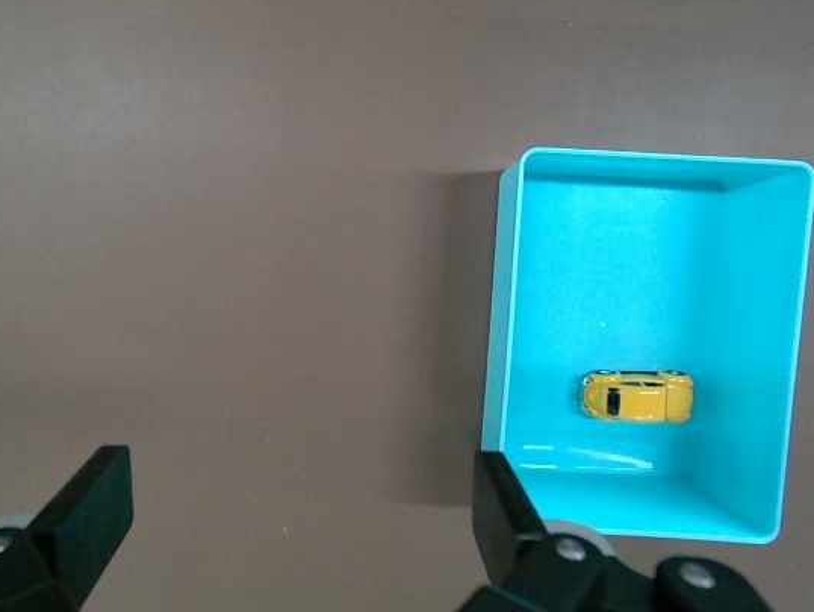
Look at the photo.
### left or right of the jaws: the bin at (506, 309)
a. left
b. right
b

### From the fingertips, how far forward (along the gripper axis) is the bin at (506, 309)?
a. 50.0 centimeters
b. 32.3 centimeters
b

